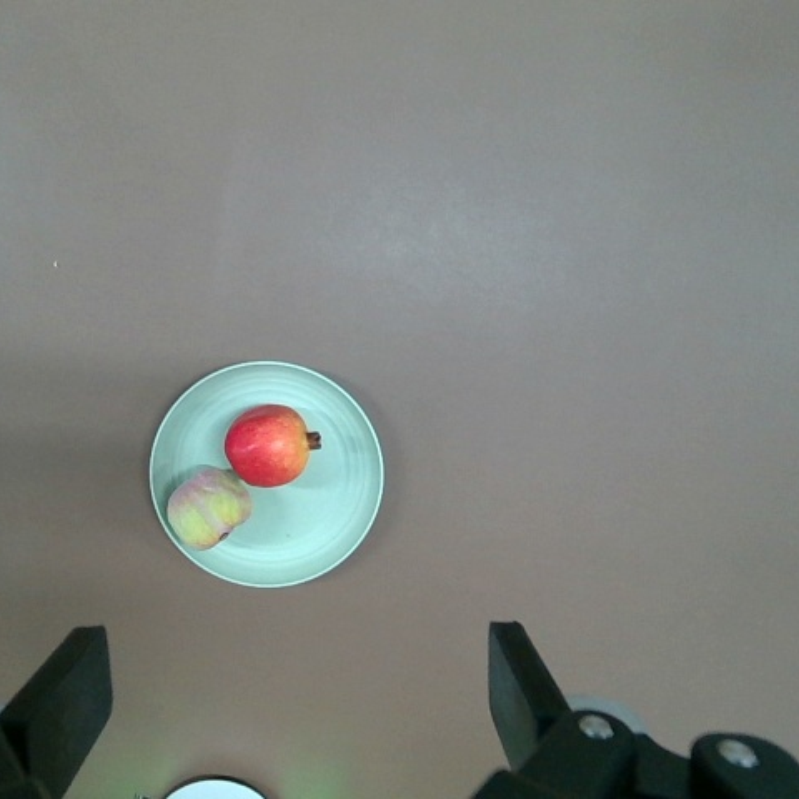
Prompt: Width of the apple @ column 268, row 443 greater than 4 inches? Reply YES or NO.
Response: NO

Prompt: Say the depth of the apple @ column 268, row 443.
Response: Close to 551 millimeters.

